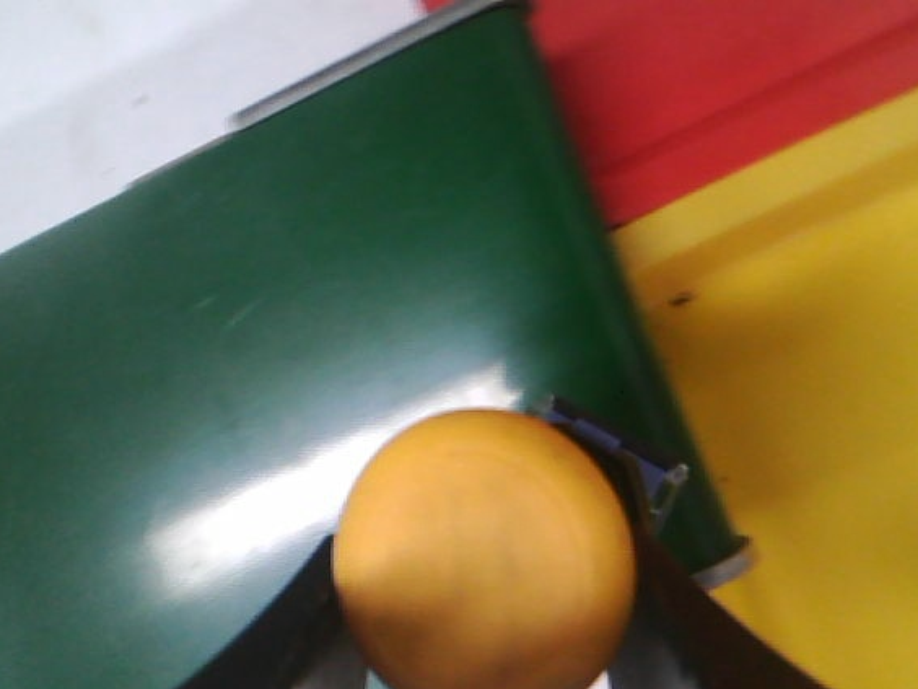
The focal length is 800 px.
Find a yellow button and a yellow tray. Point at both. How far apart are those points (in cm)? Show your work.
Yellow button: pixel (484, 564), depth ≈ 9.6 cm
Yellow tray: pixel (839, 458), depth ≈ 25.3 cm
Difference in the image plane ≈ 11.3 cm
Depth difference = 25.3 − 9.6 = 15.7 cm
Total distance = √(difference in the image plane² + depth difference²) = √(11.3² + 15.7²) = 19.3 cm
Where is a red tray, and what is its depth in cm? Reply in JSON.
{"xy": [725, 90], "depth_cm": 25.7}
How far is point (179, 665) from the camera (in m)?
0.208
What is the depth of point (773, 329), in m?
0.257
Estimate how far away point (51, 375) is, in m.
0.215
